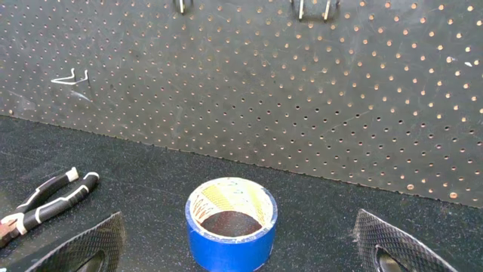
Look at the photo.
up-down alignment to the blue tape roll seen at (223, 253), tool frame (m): down by 0.124
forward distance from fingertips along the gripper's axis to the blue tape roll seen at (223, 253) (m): 0.074
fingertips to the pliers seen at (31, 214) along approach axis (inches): 5.0
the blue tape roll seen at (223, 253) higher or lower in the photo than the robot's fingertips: lower
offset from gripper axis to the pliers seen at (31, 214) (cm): left by 24.1 / down by 13.5
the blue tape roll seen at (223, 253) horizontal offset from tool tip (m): left by 0.017
